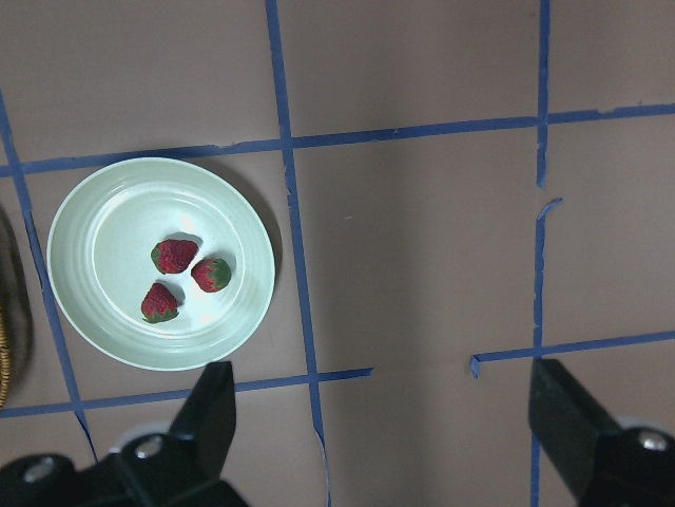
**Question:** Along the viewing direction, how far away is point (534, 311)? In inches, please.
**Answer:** 20.2 in

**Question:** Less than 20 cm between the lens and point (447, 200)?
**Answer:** nope

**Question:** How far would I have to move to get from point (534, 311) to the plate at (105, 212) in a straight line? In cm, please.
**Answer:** 42.6 cm

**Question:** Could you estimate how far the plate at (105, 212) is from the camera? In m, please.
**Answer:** 0.438 m

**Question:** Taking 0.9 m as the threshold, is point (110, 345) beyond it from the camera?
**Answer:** nope

